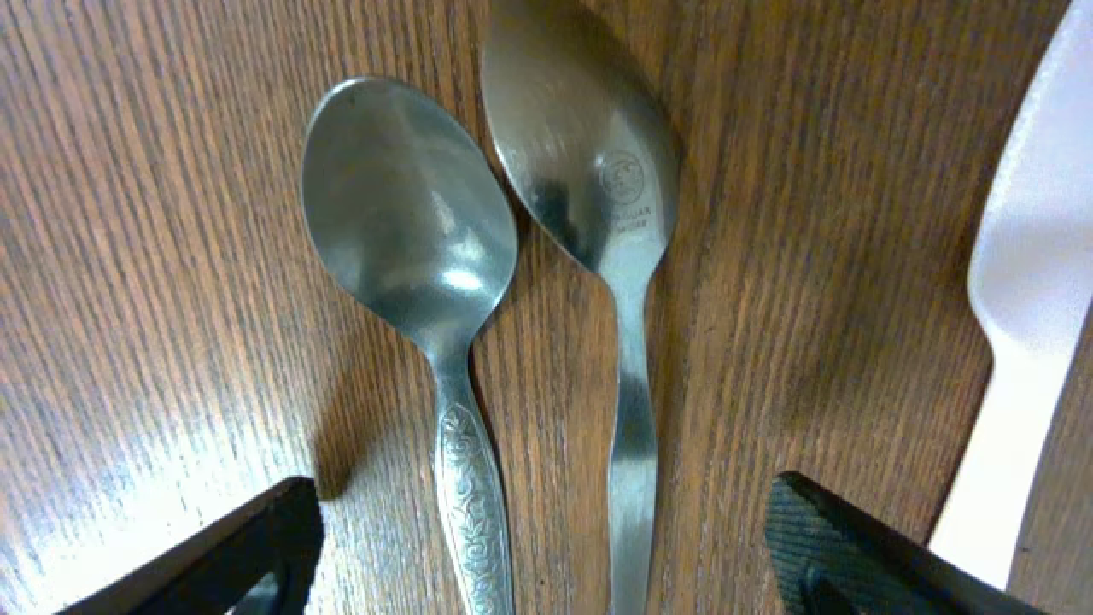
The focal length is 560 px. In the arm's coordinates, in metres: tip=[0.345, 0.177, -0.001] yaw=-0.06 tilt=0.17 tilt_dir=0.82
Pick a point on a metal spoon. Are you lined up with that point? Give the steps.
Metal spoon: pixel (412, 228)
Where the gripper would land: (537, 471)
Error right in the image: about -0.020 m
Error up in the image: about 0.047 m
Image right, in the arm's axes = (cos(yaw), sin(yaw)) = (cos(-0.06), sin(-0.06)) = (0.998, -0.060)
Image up, in the arm's axes = (-sin(yaw), cos(yaw)) = (0.060, 0.998)
Move = error right * image right + error up * image up = -0.020 * (0.998, -0.060) + 0.047 * (0.060, 0.998) = (-0.017, 0.048) m
Target = tip + move = (0.345, 0.177) + (-0.017, 0.048) = (0.328, 0.225) m
Distance to move = sqrt((-0.017)^2 + 0.048^2) = 0.051 m
Lined up (within 0.02 m)? 0.051 >= 0.02, so no
